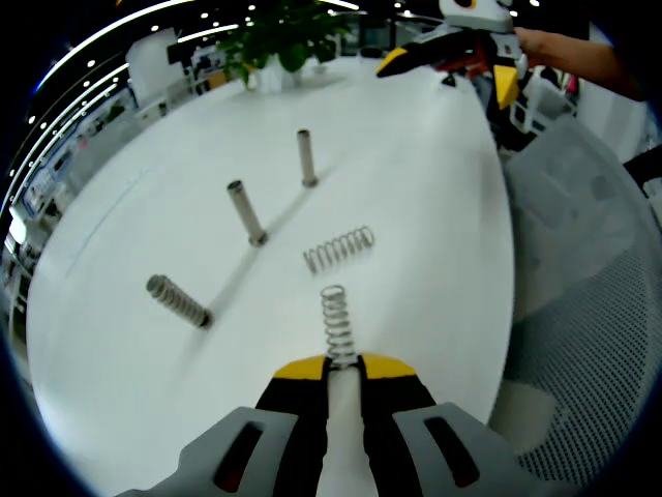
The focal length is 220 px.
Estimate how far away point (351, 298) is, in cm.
14.2
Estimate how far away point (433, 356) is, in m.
0.117
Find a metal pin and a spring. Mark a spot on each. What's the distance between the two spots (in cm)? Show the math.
Metal pin: pixel (235, 188), depth ≈ 12.5 cm
Spring: pixel (341, 351), depth ≈ 12.1 cm
Difference across the image ≈ 12.0 cm
Depth difference = 12.5 - 12.1 = 0.4 cm
Distance = √(difference across the image² + depth difference²) = √(12.0² + 0.4²) = 12.0 cm
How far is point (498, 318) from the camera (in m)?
0.127
